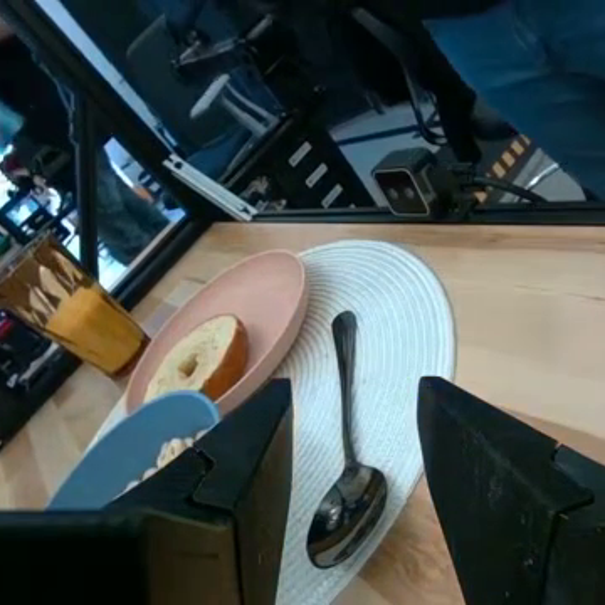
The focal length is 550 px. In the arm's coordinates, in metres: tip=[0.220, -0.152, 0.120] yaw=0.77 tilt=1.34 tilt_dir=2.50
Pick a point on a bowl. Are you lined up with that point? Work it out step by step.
Bowl: at (182, 414)
Going straight down, the gripper lands: below the image
Error right in the image ≈ -0.165 m
Error up in the image ≈ 0.154 m
Image right, in the arm's axes = (cos(yaw), sin(yaw)) = (cos(0.77), sin(0.77)) = (0.718, 0.696)
Image up, in the arm's axes = (-sin(yaw), cos(yaw)) = (-0.696, 0.718)
Move = error right * image right + error up * image up = -0.165 * (0.718, 0.696) + 0.154 * (-0.696, 0.718) = (-0.226, -0.004) m
Goal = tip + move = (0.220, -0.152) + (-0.226, -0.004) = (-0.006, -0.156) m
Distance to move = sqrt((-0.226)^2 + (-0.004)^2) = 0.226 m
Lined up (within 0.02 m)? 0.226 >= 0.02, so no
